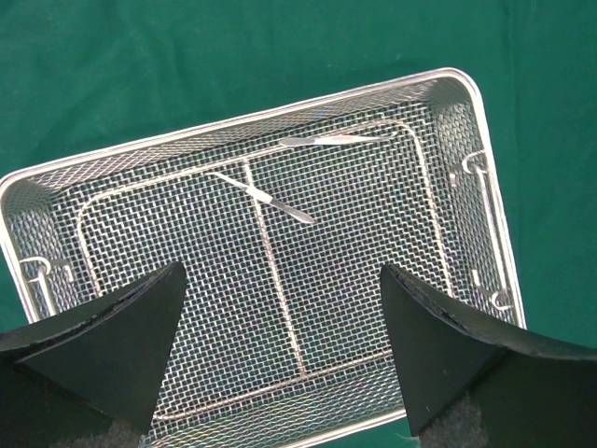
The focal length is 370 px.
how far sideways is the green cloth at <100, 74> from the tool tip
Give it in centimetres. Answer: left 15.8
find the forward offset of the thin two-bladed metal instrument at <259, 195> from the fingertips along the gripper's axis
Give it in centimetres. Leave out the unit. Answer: 14.1
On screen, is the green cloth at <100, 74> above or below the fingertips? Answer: above
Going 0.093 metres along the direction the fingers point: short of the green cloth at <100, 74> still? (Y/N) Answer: Y
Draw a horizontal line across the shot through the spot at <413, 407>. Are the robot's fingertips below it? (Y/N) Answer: N
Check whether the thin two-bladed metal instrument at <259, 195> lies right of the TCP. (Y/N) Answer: N
